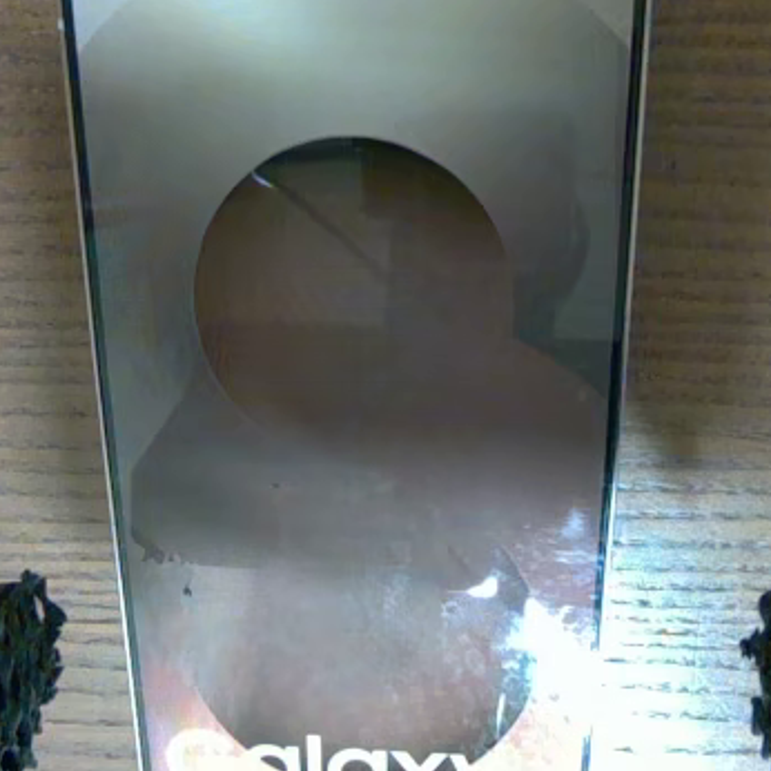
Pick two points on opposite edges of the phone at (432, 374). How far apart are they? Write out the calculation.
Physical size ≈ 8.3 cm
Opposite edges: (99, 374), (622, 374)
Apparent size = 622 − 99 = 523 px
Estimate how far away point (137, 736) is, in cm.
13.4
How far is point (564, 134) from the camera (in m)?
0.10
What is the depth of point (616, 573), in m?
0.12
